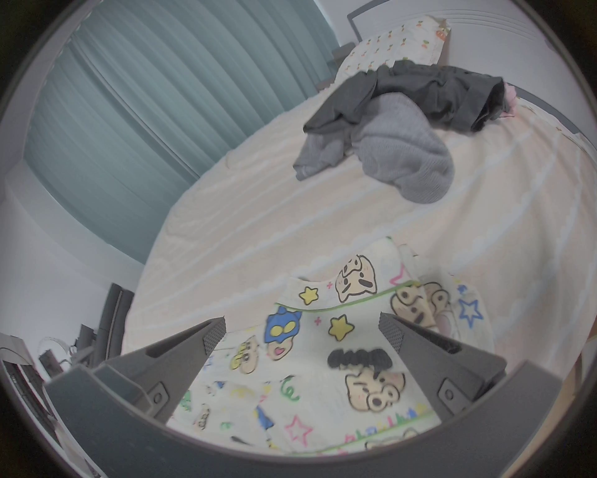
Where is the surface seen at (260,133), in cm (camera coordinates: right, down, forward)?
(-22.9, -63.4, 85.2)

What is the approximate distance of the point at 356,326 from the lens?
0.383 feet

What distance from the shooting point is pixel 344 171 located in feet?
0.886

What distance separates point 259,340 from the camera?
15.3 centimetres

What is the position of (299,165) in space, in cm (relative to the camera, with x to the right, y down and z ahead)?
(0.3, -16.6, 34.2)

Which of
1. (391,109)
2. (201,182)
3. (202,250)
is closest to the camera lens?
(391,109)

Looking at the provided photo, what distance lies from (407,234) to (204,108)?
1548mm

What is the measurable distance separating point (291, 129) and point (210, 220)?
0.459 m

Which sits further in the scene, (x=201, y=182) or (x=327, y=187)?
(x=201, y=182)

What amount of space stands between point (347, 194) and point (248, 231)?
0.199 metres

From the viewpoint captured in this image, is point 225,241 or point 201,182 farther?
point 201,182

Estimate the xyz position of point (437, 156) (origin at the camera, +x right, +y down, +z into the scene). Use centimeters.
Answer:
(15.1, -8.9, 12.9)

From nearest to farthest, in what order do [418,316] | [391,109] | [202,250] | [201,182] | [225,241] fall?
[418,316], [391,109], [225,241], [202,250], [201,182]

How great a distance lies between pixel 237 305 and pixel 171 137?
5.118 ft

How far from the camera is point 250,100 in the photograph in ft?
3.277

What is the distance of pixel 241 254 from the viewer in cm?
28.8

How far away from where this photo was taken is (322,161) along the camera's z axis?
286mm

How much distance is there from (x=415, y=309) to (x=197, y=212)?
0.743 meters

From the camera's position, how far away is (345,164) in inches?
10.94

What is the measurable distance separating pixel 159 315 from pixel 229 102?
1.439m

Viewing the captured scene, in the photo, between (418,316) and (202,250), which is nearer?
(418,316)

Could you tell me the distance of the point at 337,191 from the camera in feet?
0.825

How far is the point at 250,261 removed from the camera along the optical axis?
0.266 m
